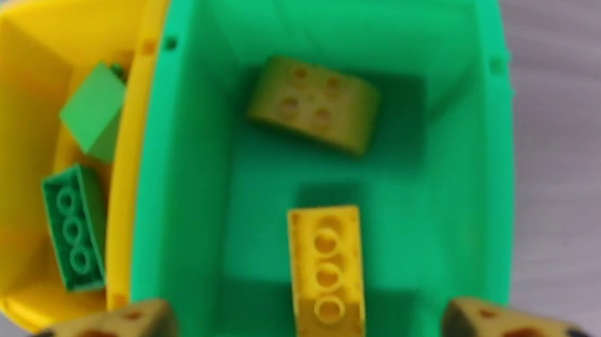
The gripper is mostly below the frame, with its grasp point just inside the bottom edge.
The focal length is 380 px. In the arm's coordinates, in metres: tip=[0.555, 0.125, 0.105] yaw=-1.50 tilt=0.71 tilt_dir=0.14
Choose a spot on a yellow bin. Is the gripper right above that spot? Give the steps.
Yellow bin: pixel (47, 14)
Going straight down, the gripper lands at: (329, 283)
Error right in the image: about -0.133 m
Error up in the image: about 0.118 m
Image right, in the arm's axes = (cos(yaw), sin(yaw)) = (cos(-1.50), sin(-1.50)) = (0.071, -0.997)
Image up, in the arm's axes = (-sin(yaw), cos(yaw)) = (0.997, 0.071)
Move = error right * image right + error up * image up = -0.133 * (0.071, -0.997) + 0.118 * (0.997, 0.071) = (0.108, 0.141) m
Goal = tip + move = (0.555, 0.125) + (0.108, 0.141) = (0.663, 0.266) m
Distance to move = sqrt(0.108^2 + 0.141^2) = 0.178 m
Lined up (within 0.02 m)? 0.178 >= 0.02, so no
